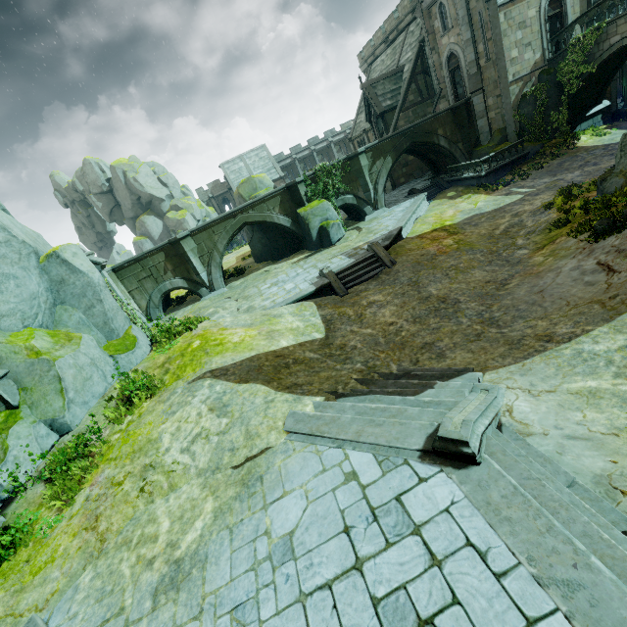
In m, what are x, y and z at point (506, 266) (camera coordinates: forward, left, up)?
(12.95, -7.99, 1.92)

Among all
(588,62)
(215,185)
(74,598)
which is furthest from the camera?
(215,185)

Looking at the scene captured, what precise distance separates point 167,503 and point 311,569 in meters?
4.06

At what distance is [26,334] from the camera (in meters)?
10.9

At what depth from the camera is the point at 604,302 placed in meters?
7.80

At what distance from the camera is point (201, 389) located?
9.45 metres

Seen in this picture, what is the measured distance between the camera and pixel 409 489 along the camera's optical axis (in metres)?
5.04

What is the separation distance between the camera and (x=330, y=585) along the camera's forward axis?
4.34 metres

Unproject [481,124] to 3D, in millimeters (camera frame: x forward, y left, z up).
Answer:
(24938, -13365, 15001)

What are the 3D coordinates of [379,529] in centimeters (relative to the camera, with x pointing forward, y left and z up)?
(471, -99, -324)

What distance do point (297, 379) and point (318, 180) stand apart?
18.4 m

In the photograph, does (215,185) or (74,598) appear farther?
(215,185)

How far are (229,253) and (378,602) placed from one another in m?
43.0

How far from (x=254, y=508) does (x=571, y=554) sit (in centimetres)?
479

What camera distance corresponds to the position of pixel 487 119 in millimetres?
24578

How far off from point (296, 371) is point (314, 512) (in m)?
4.87

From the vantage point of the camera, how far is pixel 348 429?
6.62 m

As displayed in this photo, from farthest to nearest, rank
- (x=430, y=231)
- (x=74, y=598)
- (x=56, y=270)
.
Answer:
(x=430, y=231)
(x=56, y=270)
(x=74, y=598)

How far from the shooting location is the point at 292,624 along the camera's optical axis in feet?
13.6

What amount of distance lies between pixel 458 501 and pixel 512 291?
8.59 metres

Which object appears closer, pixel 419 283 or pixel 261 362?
pixel 261 362

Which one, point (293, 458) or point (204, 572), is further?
point (293, 458)

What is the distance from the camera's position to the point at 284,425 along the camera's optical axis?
753cm
